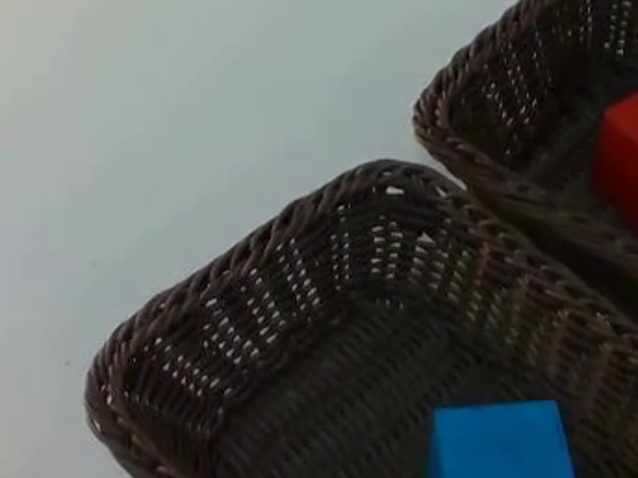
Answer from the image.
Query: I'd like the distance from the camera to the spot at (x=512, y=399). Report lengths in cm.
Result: 49.6 centimeters
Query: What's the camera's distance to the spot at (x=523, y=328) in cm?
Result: 49.0 centimeters
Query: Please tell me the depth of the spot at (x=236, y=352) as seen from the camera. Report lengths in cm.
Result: 49.5 centimeters
